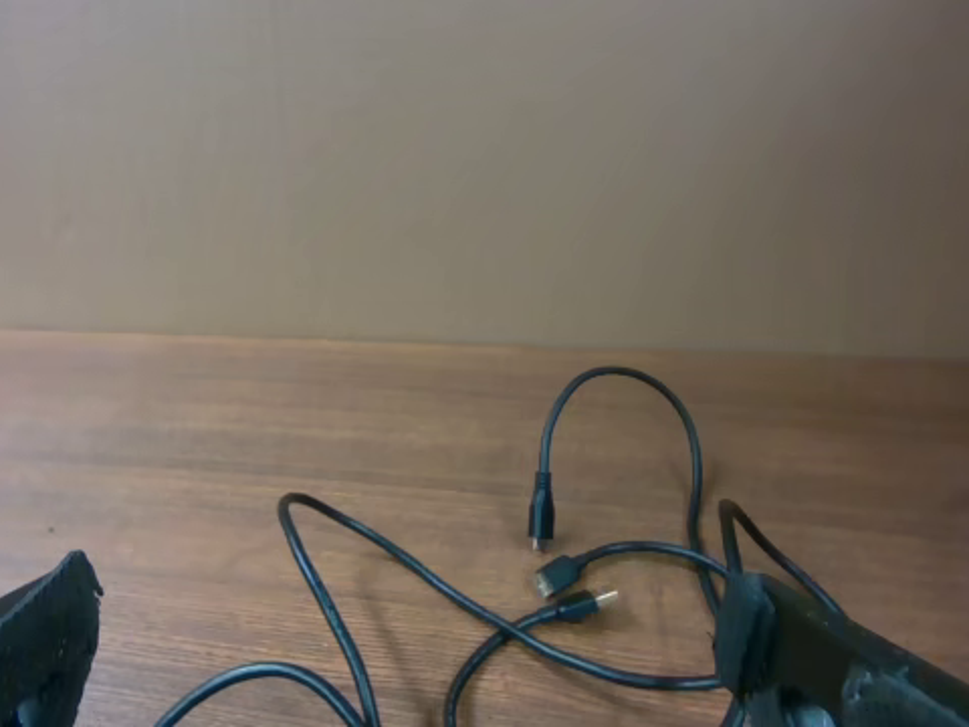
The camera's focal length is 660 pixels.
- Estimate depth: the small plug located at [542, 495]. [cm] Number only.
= 37.4
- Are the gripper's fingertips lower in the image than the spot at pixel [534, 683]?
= no
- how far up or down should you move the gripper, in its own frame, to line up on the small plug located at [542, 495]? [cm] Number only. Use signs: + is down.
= 15.4
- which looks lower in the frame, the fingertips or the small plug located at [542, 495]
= the fingertips
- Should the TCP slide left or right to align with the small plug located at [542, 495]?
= right
